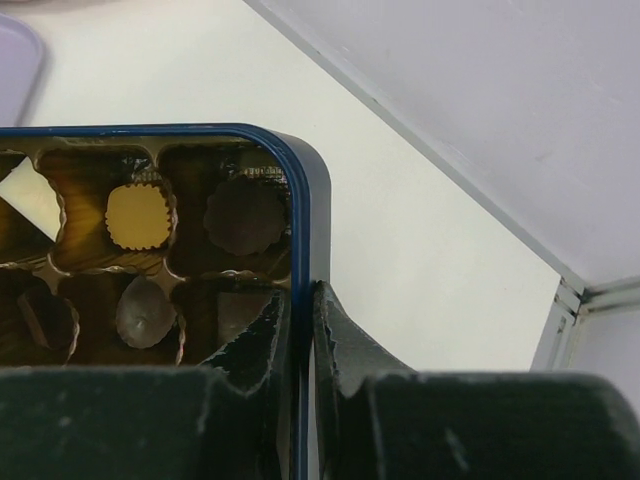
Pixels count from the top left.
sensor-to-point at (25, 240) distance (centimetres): 17.3
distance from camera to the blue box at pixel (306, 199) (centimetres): 12.2
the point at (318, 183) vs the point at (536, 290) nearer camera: point at (318, 183)
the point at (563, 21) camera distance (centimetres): 38.3
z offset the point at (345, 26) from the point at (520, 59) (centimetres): 7.2
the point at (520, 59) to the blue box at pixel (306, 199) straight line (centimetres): 39.9
